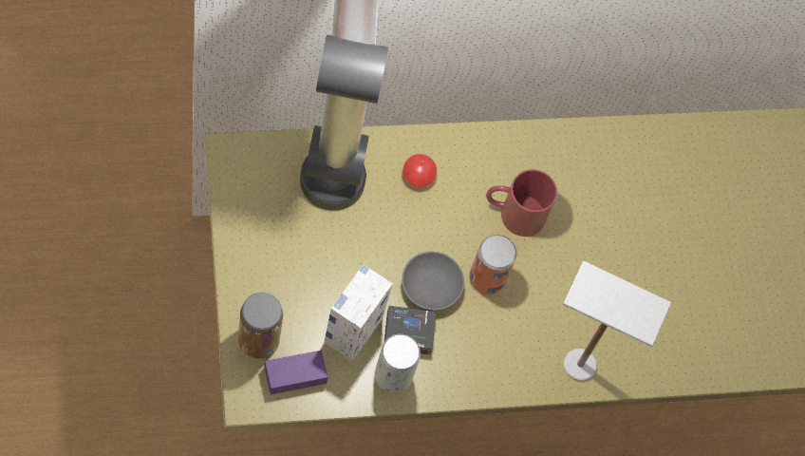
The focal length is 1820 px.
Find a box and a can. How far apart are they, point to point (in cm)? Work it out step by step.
Box: at (357, 313), depth: about 298.4 cm
Can: at (493, 264), depth: about 309.2 cm
Gap in the image plane: about 24.0 cm
Depth gap = 309.2 - 298.4 = 10.8 cm
Straight-line distance = sqrt(gap in the image plane^2 + depth gap^2) = sqrt(24.0^2 + 10.8^2) = 26.3 cm
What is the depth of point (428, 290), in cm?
318.8
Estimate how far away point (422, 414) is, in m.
3.107
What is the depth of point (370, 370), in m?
3.121
